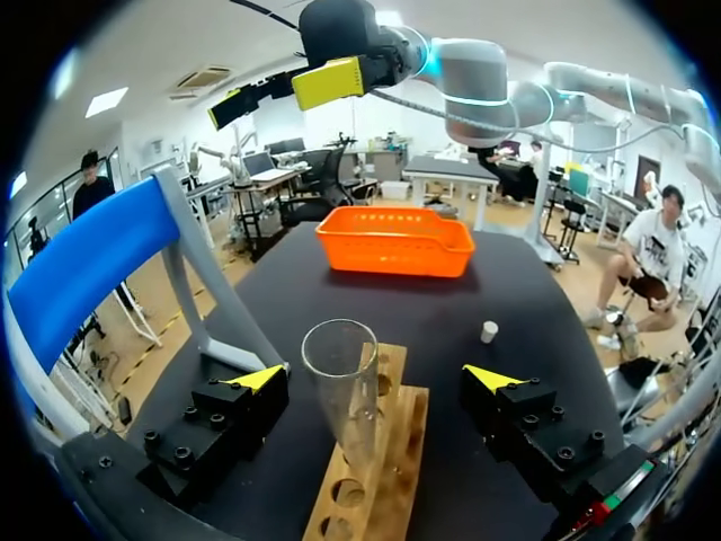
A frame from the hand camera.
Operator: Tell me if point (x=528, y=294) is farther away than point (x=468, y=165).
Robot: nope
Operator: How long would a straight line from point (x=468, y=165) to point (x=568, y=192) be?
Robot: 3.6 ft
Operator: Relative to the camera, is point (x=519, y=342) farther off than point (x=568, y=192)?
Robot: nope
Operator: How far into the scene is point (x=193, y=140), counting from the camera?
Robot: 10.5 ft
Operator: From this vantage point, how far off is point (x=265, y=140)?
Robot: 15.8 ft
